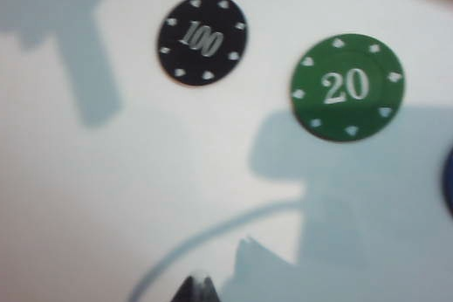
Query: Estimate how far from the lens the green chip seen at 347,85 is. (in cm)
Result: 14.0 cm
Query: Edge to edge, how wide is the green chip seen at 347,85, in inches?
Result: 1.5 in
